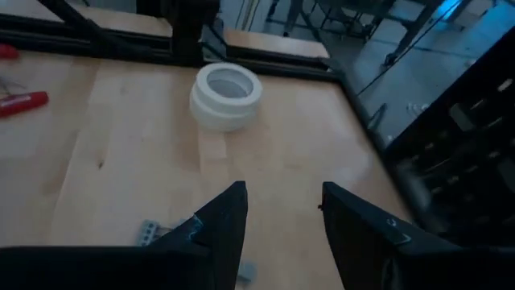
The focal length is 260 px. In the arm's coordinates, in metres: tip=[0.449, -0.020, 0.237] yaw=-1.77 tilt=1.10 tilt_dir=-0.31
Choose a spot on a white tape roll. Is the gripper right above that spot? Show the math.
White tape roll: at (228, 89)
Spot straight below the gripper: below the picture
Offset right in the picture ≈ -0.024 m
Offset up in the picture ≈ 0.342 m
Picture right, in the arm's axes = (cos(yaw), sin(yaw)) = (cos(-1.77), sin(-1.77)) = (-0.198, -0.980)
Picture up, in the arm's axes = (-sin(yaw), cos(yaw)) = (0.980, -0.198)
Move = offset right × picture right + offset up × picture up = -0.024 × (-0.198, -0.980) + 0.342 × (0.980, -0.198) = (0.340, -0.044) m
Target = tip + move = (0.449, -0.020) + (0.340, -0.044) = (0.789, -0.064) m
Length of the move = √(0.340² + (-0.044)²) = 0.343 m
Lined up (within 0.02 m)? 0.343 ≥ 0.02, so no
